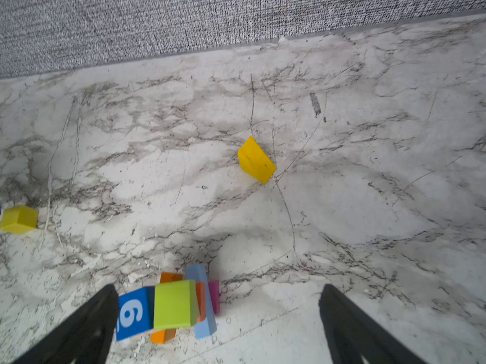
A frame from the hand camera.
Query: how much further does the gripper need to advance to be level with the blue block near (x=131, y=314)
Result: The blue block near (x=131, y=314) is 4.2 centimeters ahead.
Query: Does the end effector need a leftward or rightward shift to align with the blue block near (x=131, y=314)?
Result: Left, that's it.
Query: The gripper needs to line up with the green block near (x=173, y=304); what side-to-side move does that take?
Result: Probably 3.4 centimeters left.
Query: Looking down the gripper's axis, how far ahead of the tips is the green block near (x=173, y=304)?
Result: Close to 4.2 centimeters.
